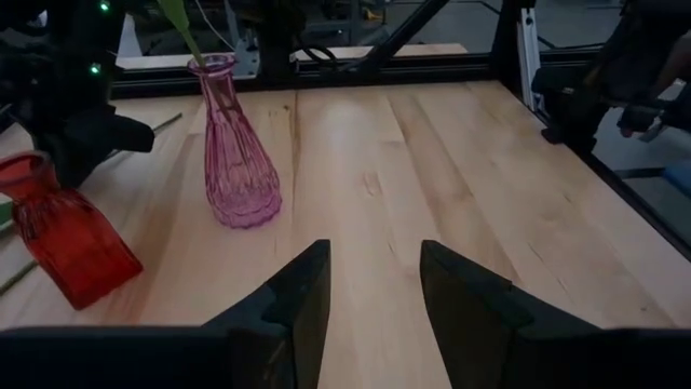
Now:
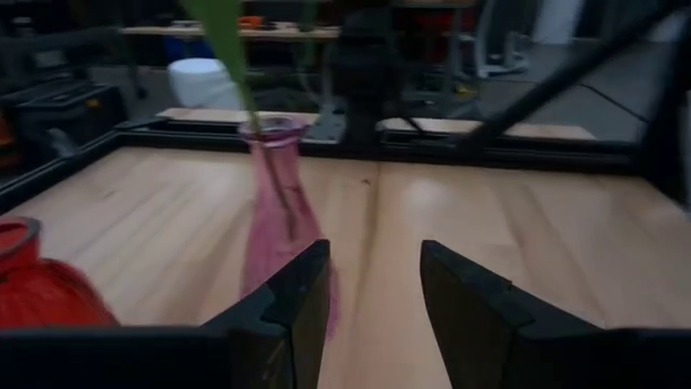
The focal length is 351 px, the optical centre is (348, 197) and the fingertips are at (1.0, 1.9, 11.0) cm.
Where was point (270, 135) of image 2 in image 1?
[211, 68]
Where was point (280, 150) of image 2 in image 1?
[220, 80]
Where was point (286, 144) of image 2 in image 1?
[224, 74]
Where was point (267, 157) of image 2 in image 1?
[211, 87]
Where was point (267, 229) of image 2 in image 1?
[221, 142]
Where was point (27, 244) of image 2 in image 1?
[42, 172]
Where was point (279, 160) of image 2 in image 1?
[220, 89]
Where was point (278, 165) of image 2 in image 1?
[220, 93]
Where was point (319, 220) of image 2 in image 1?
[258, 136]
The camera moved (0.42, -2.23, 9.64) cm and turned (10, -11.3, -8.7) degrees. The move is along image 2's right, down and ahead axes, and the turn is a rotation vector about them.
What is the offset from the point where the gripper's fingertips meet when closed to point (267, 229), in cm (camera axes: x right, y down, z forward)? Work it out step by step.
Same point in image 1: (221, 142)
Lens distortion: small
Corrected for the turn = (221, 142) rotated by (-10, 11.3, 8.7) degrees = (301, 192)
Disparity in y = 192 - 229 = -37 px
Pixels from centre = 192 - 197 = -5 px
Depth = (focal length * move down - pixels from centre * move ahead) / disparity = (351 * (-2.23) - (-5) * 9.64) / (-37) = (-782.73 - (-48.2)) / (-37) = -734.53 / (-37) = 19.9 cm
Right of the camera = (x - centre x) * depth / focal length = (267 - 348) * 19.9 / 351 = -4.6 cm
Down from the camera = (y - centre y) * depth / focal length = (229 - 197) * 19.9 / 351 = 1.8 cm
From the fingertips = (right, down, depth) - fingertips = (-4.6, 1.8, 19.9) - (1.0, 1.9, 11.0) = (-5.6, -0.1, 8.9) cm
Between the fingers? no
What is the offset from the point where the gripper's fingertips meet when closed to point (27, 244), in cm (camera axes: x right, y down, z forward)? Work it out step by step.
Same point in image 1: (42, 172)
Lens distortion: small
Corrected for the turn = (42, 172) rotated by (-10, 11.3, 8.7) degrees = (150, 198)
Disparity in x = 150 - 27 = 123 px
Pixels from centre = 150 - 348 = -198 px
Depth = (focal length * move right - pixels from centre * move ahead) / disparity = (351 * 0.42 - (-198) * 9.64) / 123 = (147.42 - (-1908.72)) / 123 = 2056.14 / 123 = 16.7 cm
Right of the camera ~ -15.5 cm
Down from the camera ~ 2.3 cm
From the fingertips = (right, down, depth) - fingertips = (-15.5, 2.3, 16.7) - (1.0, 1.9, 11.0) = (-16.5, 0.4, 5.7) cm
Between the fingers? no
